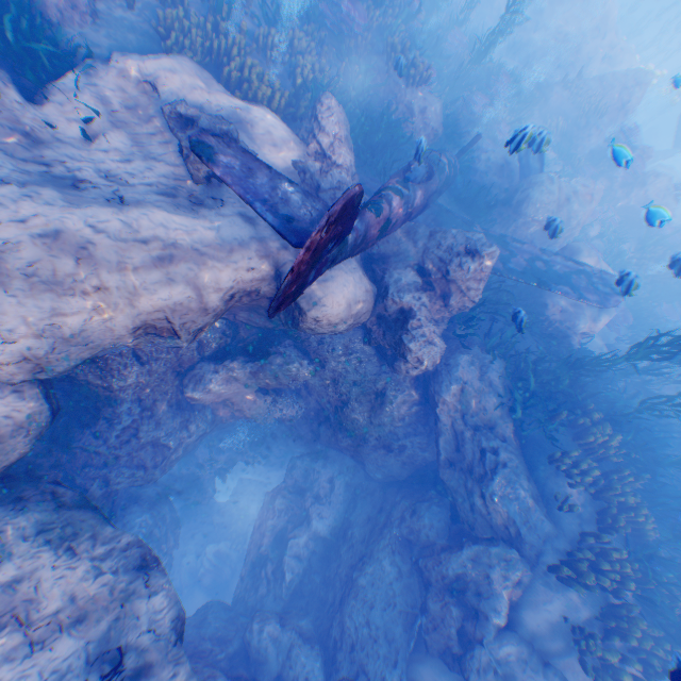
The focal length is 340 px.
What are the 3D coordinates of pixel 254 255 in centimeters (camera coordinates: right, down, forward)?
(-159, -157, 633)

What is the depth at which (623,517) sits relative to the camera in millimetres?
8633

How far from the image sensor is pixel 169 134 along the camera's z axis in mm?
6707

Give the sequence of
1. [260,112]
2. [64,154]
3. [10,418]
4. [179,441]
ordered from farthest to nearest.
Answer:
[179,441] > [260,112] > [64,154] > [10,418]

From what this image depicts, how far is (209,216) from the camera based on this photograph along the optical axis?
6.10 metres

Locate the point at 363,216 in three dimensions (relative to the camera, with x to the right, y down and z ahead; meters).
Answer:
(0.40, -2.14, 5.88)

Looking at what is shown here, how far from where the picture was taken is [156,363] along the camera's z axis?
759 centimetres

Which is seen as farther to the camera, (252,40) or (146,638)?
(252,40)

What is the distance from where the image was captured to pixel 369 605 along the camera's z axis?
8.69 meters

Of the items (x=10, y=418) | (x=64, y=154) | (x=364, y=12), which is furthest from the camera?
(x=364, y=12)

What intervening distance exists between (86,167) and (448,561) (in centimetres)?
1081

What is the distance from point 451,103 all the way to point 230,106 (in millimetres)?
11344

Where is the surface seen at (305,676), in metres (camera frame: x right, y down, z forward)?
(-0.81, 7.88, 7.99)

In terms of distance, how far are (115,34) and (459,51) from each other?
1585cm

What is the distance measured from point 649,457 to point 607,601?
176 inches

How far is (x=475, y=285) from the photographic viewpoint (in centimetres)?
788

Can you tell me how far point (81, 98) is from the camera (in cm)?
602

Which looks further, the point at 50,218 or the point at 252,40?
the point at 252,40

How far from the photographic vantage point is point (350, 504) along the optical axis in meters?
11.6

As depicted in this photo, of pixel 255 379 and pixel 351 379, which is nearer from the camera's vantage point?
pixel 255 379

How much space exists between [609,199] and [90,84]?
22.4 metres

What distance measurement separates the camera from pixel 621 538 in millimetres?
8688

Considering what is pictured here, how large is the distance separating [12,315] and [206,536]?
14925 mm
